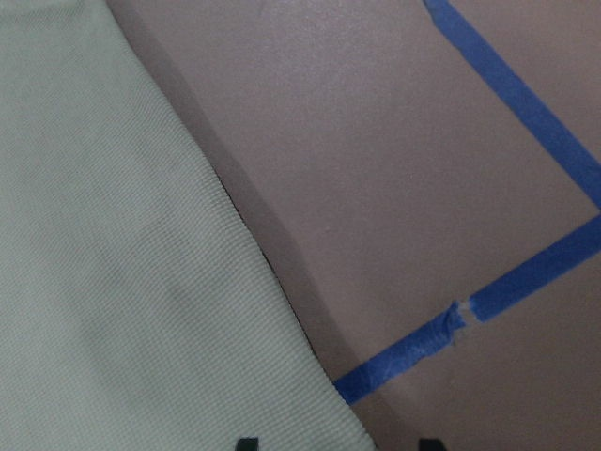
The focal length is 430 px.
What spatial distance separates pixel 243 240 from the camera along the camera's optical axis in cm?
17.7

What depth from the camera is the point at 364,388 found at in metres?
0.158

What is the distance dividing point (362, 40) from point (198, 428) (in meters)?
0.172

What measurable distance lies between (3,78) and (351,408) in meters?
0.257

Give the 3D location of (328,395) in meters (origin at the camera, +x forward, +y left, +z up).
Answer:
(0.155, -0.009, -0.061)

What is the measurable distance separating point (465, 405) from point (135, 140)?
0.590 feet

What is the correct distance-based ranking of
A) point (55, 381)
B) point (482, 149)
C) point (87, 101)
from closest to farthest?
point (482, 149)
point (55, 381)
point (87, 101)

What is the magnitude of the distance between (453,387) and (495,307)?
0.031 m

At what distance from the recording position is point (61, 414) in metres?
0.195

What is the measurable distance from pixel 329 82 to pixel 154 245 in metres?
0.105

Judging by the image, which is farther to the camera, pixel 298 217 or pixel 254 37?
pixel 254 37

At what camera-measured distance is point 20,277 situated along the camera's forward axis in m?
0.217

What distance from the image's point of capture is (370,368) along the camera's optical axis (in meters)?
0.158

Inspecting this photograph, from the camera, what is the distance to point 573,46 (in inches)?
6.16

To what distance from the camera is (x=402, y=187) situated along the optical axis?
0.548 feet

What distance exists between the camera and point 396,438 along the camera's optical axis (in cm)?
15.2

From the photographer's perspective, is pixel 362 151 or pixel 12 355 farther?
pixel 12 355

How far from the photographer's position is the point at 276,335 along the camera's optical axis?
16.5cm

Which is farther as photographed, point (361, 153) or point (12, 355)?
point (12, 355)

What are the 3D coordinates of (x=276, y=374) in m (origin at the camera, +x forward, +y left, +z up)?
(0.163, 0.009, -0.056)

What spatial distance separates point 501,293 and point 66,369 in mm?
188

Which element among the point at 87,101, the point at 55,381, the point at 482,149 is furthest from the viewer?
the point at 87,101

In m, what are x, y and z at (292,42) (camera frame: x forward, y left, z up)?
(0.194, 0.004, 0.081)
